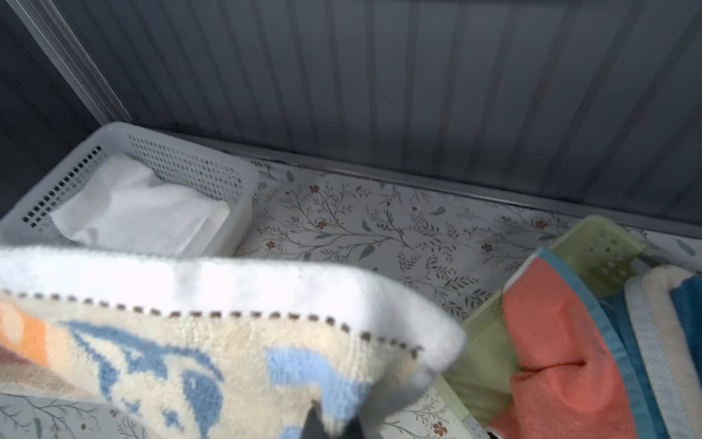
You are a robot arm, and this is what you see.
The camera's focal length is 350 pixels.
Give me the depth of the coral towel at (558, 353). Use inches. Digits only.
15.3
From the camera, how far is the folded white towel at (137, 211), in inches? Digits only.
23.9
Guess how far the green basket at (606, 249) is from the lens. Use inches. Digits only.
18.0
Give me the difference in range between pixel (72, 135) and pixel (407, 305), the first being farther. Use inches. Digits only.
25.0
